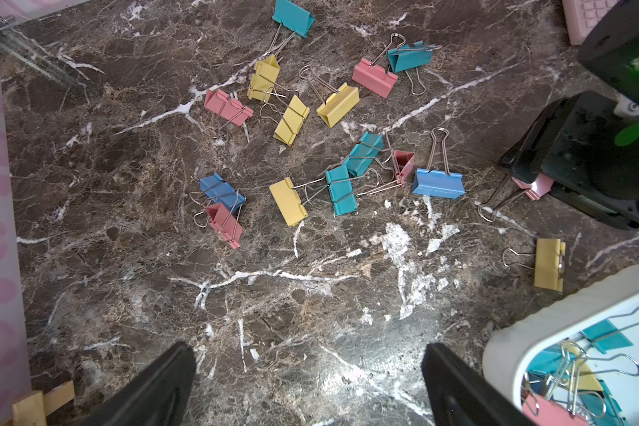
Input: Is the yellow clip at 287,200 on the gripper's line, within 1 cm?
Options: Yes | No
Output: No
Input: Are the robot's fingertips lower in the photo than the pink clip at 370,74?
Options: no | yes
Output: yes
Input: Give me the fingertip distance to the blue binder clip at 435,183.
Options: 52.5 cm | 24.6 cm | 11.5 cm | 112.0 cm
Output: 24.6 cm
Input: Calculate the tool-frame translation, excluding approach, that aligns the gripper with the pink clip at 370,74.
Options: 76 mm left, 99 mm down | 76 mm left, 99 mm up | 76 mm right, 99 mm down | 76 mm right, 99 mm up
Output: 76 mm right, 99 mm up
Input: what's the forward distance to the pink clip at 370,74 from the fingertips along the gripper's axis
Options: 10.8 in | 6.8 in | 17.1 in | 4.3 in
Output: 10.8 in
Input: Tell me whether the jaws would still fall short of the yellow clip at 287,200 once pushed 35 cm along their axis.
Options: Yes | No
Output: No
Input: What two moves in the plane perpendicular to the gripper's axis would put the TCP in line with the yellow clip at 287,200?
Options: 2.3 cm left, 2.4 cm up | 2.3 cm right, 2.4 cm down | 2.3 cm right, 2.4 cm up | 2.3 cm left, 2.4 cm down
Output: 2.3 cm left, 2.4 cm down
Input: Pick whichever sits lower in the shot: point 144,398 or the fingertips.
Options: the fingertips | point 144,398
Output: point 144,398
